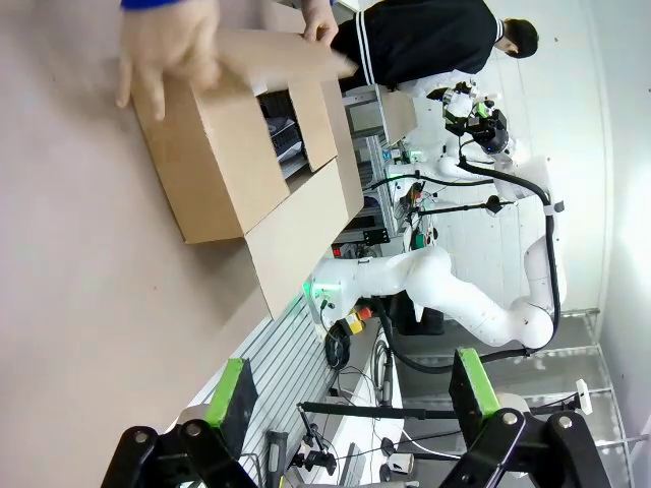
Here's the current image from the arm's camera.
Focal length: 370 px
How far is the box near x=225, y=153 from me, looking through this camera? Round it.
39cm

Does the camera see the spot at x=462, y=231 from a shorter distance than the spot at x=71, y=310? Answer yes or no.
no

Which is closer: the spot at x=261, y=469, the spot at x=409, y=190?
the spot at x=261, y=469

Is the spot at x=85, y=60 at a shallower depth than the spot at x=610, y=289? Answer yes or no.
yes

